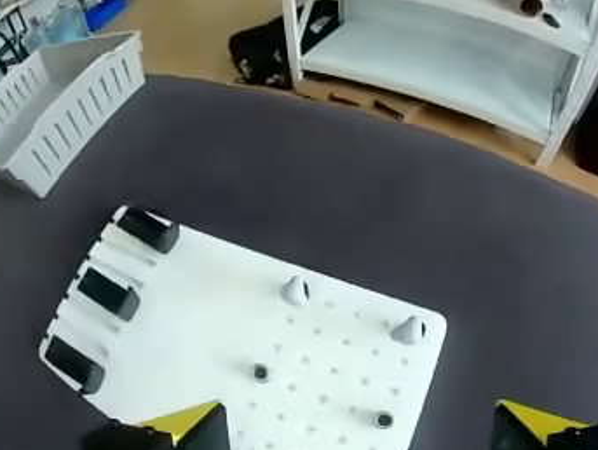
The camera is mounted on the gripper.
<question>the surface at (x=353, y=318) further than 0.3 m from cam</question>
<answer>no</answer>
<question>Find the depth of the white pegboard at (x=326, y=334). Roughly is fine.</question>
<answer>about 0.23 m</answer>
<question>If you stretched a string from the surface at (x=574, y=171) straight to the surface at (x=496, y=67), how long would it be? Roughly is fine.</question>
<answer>about 0.59 m</answer>
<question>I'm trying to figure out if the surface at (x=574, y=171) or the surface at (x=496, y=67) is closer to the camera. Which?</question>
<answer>the surface at (x=574, y=171)</answer>
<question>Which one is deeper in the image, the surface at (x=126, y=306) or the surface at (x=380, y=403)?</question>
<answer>the surface at (x=126, y=306)</answer>
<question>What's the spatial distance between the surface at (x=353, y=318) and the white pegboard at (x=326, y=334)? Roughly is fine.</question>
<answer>about 0.02 m</answer>
